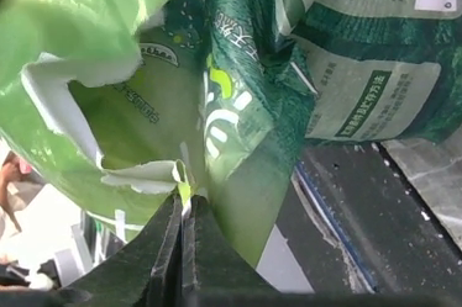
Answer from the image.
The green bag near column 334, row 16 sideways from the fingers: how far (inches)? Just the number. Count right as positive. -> 1.7
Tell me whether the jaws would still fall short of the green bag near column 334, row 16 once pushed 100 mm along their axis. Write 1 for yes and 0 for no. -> 0
